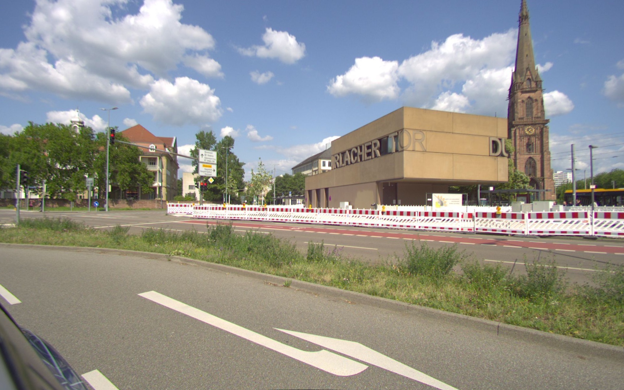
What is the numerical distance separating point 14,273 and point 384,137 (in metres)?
21.8

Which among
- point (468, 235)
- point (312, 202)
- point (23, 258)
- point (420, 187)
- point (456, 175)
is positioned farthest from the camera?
point (312, 202)

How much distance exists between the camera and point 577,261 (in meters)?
8.00

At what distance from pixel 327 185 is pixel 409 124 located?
14.4 meters

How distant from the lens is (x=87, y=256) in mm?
8474

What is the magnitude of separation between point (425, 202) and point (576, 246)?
50.8 feet

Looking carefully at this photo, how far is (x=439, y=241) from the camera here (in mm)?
12356

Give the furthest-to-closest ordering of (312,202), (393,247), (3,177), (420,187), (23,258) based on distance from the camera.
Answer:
(3,177) → (312,202) → (420,187) → (393,247) → (23,258)

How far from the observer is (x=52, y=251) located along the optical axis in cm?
942

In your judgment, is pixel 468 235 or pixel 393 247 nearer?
pixel 393 247

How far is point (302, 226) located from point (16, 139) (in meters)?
80.1

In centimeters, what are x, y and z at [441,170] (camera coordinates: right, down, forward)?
(929, -159, 2238)

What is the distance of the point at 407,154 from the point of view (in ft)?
70.7

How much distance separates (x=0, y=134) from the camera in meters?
76.6

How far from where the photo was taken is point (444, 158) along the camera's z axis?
73.8ft

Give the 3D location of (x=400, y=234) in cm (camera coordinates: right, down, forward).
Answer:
(434, 182, 1506)

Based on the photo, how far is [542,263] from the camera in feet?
26.1

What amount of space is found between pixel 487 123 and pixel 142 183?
253 ft

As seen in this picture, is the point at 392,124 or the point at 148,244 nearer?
the point at 148,244

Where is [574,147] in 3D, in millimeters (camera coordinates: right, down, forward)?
(25965, -4419, 31526)

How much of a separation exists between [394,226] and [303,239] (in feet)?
22.9

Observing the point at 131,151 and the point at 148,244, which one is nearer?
the point at 148,244

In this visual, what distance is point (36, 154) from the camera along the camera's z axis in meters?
60.5
